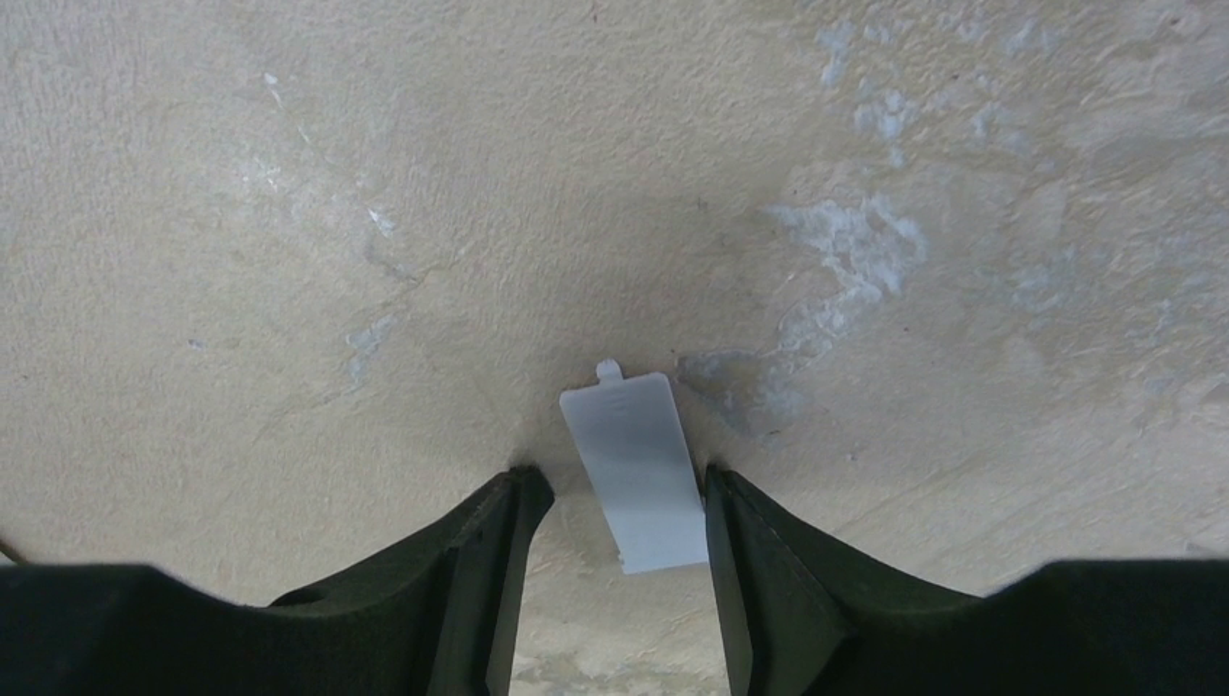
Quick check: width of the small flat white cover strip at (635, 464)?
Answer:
0.9 in
